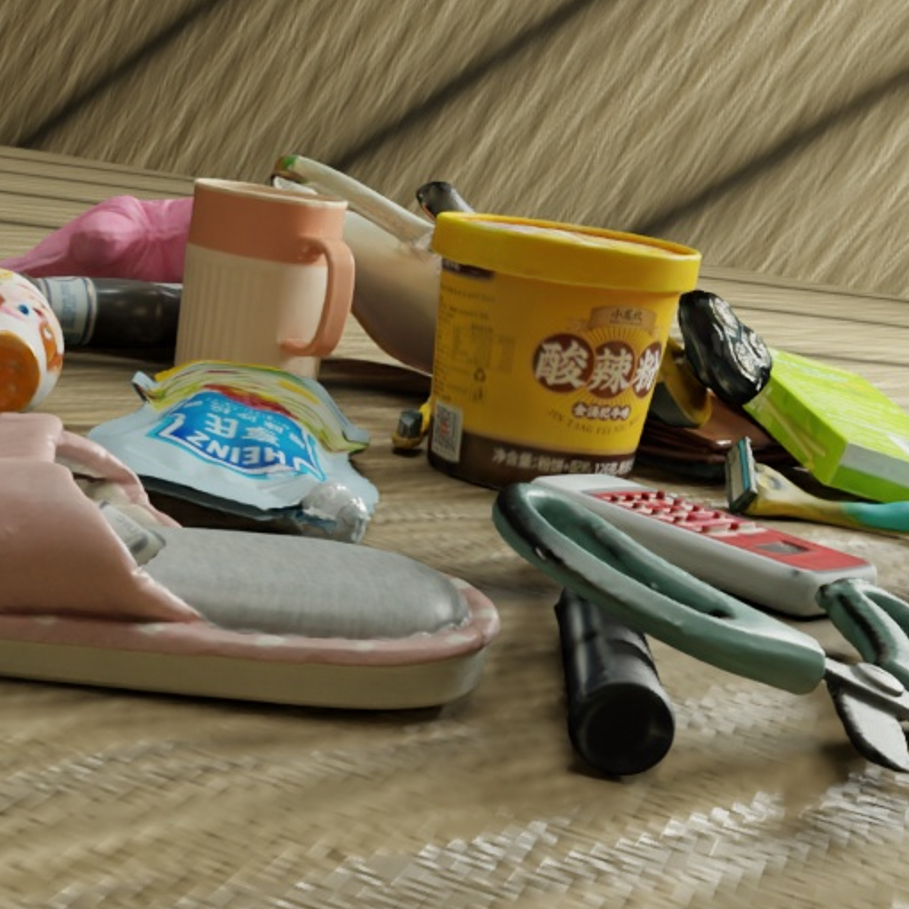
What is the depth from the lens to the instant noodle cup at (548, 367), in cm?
74.5
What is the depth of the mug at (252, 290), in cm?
86.7
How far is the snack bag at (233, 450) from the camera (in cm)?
64.9
